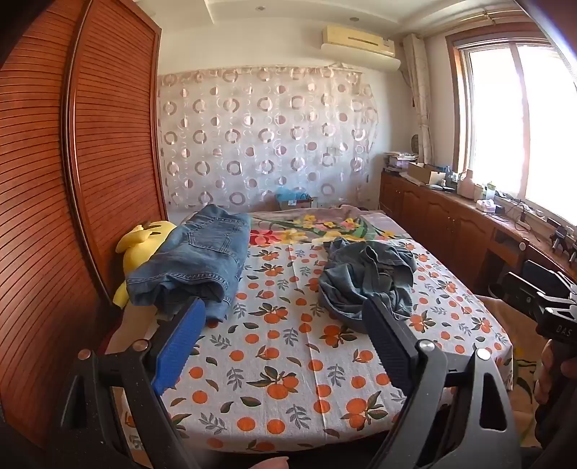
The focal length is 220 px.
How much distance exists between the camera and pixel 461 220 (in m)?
1.241

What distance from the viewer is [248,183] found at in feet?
7.152

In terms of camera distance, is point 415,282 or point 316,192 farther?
point 316,192

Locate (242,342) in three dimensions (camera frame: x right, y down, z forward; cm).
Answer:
(-6.3, 15.4, 31.8)

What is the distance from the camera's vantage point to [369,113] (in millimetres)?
1964

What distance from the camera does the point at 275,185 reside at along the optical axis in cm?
221.9

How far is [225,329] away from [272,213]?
4.250 feet

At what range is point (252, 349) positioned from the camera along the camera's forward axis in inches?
12.05

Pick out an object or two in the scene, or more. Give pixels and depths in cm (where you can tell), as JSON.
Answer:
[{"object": "yellow plush toy", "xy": [140, 249], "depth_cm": 71.7}, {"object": "slatted wooden wardrobe", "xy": [72, 180]}]

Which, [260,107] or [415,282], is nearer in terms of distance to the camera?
[415,282]

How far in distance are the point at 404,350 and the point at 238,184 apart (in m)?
2.253

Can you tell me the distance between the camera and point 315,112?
6.368 ft

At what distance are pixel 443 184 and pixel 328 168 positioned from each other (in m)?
1.177

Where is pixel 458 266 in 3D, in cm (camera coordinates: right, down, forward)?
(132.2, 17.4, 130.1)

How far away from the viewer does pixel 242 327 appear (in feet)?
1.137

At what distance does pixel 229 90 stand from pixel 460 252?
2472 millimetres

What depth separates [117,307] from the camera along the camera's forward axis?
24.95 inches

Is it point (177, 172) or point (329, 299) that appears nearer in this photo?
point (329, 299)
